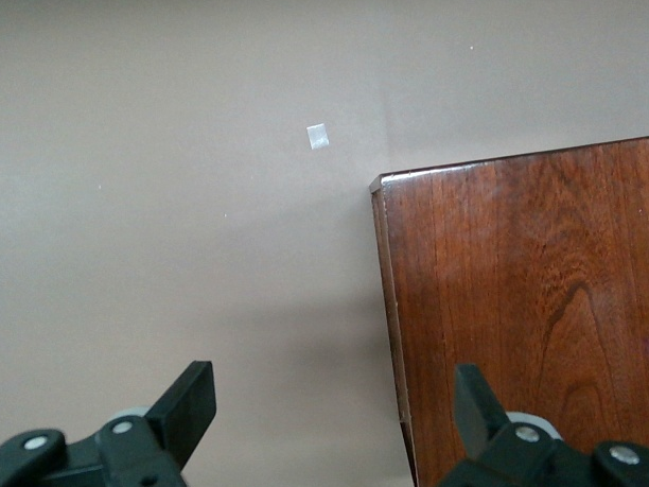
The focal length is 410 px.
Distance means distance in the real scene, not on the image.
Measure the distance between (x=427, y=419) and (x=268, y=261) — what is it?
0.976 ft

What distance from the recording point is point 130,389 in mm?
597

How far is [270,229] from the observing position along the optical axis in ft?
1.854

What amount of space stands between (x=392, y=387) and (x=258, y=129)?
1.317ft

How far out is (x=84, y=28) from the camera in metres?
0.556

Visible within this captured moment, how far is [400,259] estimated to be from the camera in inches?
13.84

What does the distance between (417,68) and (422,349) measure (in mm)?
370

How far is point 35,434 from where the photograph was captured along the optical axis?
0.098 meters

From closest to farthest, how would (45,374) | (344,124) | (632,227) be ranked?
(632,227), (344,124), (45,374)

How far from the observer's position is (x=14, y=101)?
57.0 cm

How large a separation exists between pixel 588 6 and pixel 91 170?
690 mm

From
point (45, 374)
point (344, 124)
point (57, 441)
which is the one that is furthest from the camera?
point (45, 374)

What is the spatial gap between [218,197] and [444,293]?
0.344 m

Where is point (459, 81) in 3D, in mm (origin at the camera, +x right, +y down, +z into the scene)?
(176, -212, 536)

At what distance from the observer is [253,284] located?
57.3 centimetres

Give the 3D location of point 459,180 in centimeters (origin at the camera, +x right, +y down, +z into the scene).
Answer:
(11.3, -5.2, 34.4)

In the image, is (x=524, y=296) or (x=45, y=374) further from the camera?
(x=45, y=374)

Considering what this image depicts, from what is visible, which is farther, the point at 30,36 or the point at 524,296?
the point at 30,36

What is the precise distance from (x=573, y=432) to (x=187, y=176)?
52.8 cm

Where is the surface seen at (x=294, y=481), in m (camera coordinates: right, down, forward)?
(-0.044, 0.349, 0.595)

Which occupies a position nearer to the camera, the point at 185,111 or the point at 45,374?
the point at 185,111

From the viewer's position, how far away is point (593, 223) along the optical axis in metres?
0.342

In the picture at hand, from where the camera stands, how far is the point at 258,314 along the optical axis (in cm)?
57.6
